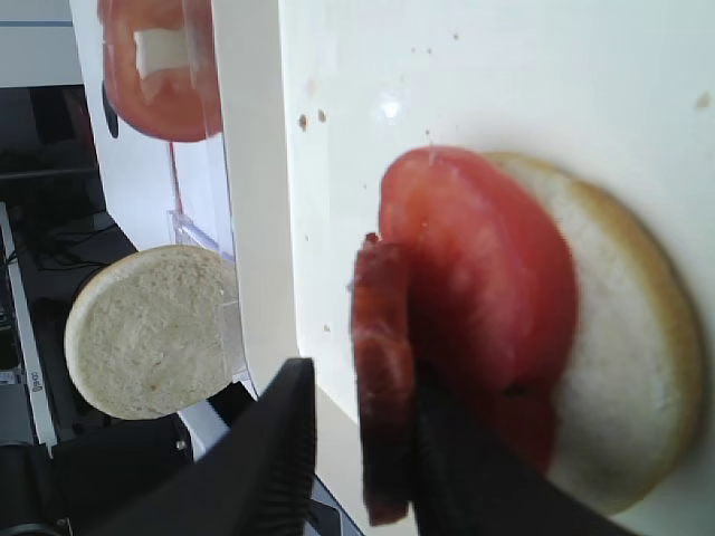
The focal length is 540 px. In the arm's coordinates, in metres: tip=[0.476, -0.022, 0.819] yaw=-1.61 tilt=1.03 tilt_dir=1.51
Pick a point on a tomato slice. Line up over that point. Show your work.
Tomato slice: pixel (180, 108)
Going straight down, the gripper lands at: (511, 346)
Error right in the picture ≈ -0.158 m
Error up in the picture ≈ 0.047 m
Picture right, in the arm's axes = (cos(yaw), sin(yaw)) = (cos(-1.61), sin(-1.61)) = (-0.039, -0.999)
Picture up, in the arm's axes = (-sin(yaw), cos(yaw)) = (0.999, -0.039)
Move = error right × picture right + error up × picture up = -0.158 × (-0.039, -0.999) + 0.047 × (0.999, -0.039) = (0.053, 0.156) m
Target = tip + move = (0.476, -0.022) + (0.053, 0.156) = (0.529, 0.134) m
Distance to move = √(0.053² + 0.156²) = 0.165 m
Already lined up (within 0.02 m)? 0.165 ≥ 0.02, so no
